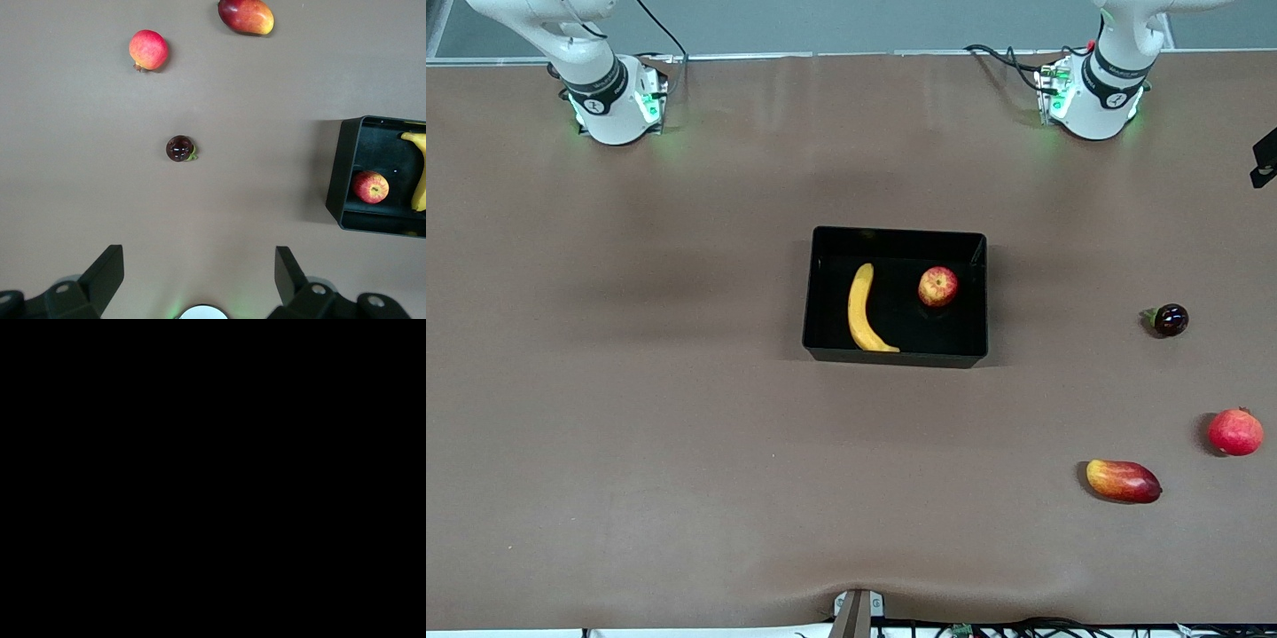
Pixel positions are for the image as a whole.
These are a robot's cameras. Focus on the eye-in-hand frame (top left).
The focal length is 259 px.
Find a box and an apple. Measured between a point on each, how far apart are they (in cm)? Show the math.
Box: at (342, 173), depth ≈ 55.5 cm
Apple: at (371, 187), depth ≈ 55.9 cm
Offset in the image plane ≈ 7.1 cm
Depth offset = 55.9 - 55.5 = 0.4 cm
Distance = √(offset in the image plane² + depth offset²) = √(7.1² + 0.4²) = 7.1 cm
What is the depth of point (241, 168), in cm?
62.8
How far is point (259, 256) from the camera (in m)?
0.67
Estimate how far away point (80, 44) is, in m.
0.59
